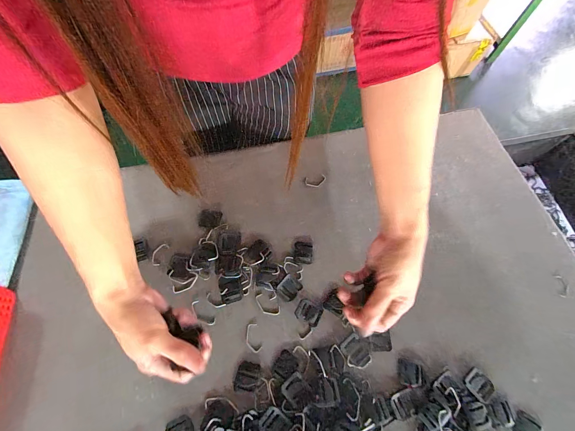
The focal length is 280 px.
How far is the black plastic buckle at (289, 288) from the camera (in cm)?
39.2
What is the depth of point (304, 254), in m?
0.414
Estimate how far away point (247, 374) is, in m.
0.347
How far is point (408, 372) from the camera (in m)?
0.357
